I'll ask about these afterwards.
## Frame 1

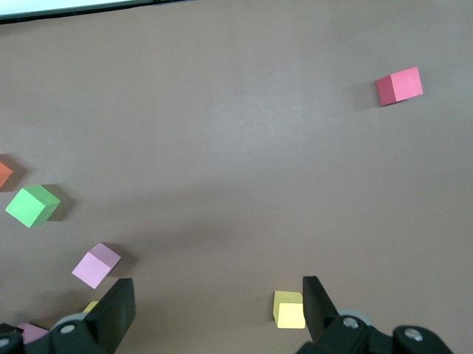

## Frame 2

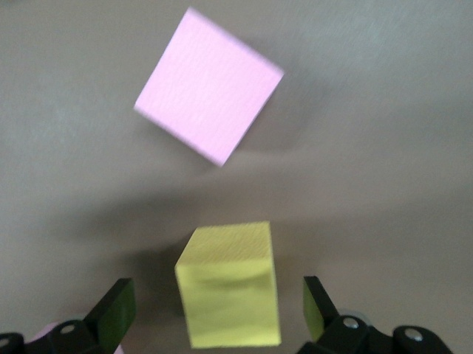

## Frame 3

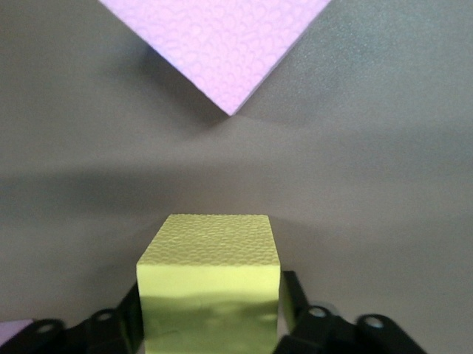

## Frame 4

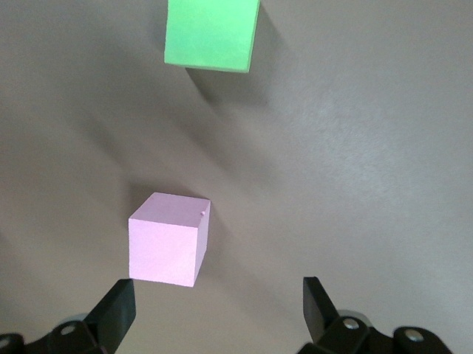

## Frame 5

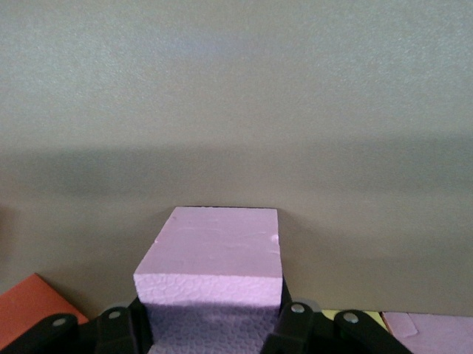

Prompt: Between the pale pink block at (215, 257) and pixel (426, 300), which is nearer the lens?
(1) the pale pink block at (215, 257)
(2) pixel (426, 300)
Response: 1

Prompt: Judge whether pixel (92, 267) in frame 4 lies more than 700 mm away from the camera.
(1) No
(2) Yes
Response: 1

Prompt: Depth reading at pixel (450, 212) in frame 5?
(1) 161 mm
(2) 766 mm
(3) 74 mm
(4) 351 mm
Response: 1

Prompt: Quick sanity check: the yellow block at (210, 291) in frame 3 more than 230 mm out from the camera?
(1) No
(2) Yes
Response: 1

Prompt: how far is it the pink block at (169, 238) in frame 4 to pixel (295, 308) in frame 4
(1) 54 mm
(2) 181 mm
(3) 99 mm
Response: 2

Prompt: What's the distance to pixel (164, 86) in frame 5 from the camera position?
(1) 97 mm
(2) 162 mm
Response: 2

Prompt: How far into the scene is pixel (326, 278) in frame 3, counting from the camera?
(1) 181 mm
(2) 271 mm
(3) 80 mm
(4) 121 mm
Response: 1

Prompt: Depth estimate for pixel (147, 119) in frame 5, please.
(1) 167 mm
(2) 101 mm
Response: 1

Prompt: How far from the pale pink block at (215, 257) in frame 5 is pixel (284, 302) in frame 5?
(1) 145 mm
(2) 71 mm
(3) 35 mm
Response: 3

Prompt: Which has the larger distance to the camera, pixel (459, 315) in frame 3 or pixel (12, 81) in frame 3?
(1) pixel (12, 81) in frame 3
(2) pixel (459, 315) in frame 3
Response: 2

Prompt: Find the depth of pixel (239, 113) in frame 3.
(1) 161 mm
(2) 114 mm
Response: 1

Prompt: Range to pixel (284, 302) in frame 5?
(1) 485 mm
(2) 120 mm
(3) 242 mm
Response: 2

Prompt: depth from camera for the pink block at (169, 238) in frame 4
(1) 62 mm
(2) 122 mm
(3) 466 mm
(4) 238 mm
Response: 4

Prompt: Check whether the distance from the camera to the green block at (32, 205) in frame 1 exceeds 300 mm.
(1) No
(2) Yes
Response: 2

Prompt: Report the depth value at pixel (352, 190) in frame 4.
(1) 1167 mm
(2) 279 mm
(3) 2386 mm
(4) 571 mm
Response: 2

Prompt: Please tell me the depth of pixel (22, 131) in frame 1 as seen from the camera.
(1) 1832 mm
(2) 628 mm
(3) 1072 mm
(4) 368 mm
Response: 2

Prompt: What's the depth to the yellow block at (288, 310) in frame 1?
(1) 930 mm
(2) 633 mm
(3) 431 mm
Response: 2

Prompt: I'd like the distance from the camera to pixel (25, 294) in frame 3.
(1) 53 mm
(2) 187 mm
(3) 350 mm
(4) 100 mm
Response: 2

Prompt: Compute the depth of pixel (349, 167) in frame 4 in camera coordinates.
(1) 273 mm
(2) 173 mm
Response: 1

